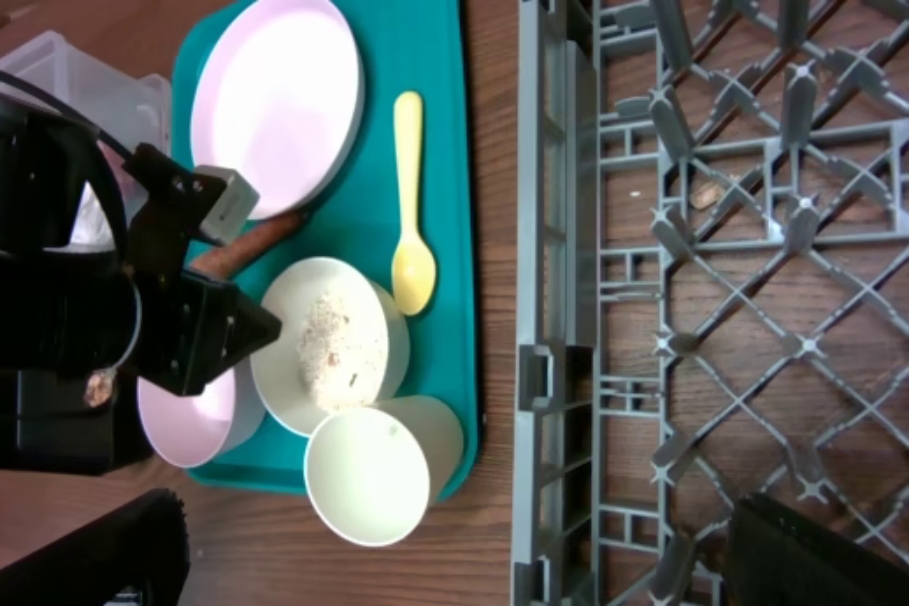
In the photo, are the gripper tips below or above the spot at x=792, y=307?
The gripper tips appear below the spot at x=792, y=307 in the photo.
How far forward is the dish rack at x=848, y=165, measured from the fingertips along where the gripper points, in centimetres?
19.0 centimetres forward.
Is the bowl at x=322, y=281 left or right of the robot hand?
Left!
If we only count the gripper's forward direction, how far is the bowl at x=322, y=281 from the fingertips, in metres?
About 0.310 metres, forward only.
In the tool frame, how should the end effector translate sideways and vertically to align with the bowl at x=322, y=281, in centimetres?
It's 9.8 centimetres to the left and 7.8 centimetres down.
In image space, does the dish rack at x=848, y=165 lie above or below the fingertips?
The dish rack at x=848, y=165 appears above the fingertips in the photo.
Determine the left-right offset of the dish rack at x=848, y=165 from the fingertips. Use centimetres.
It comes to 17.8 centimetres to the right.
